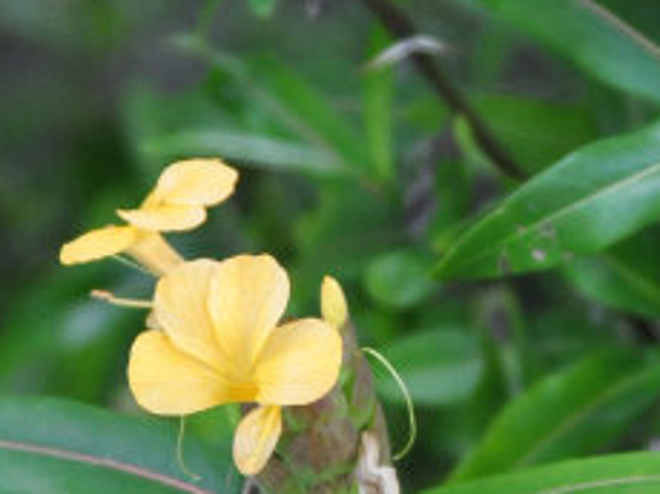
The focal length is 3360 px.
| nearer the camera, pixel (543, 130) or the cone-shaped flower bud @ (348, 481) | The cone-shaped flower bud @ (348, 481) |
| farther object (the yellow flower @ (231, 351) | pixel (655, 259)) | Pixel (655, 259) |
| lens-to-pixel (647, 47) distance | 0.597 m |
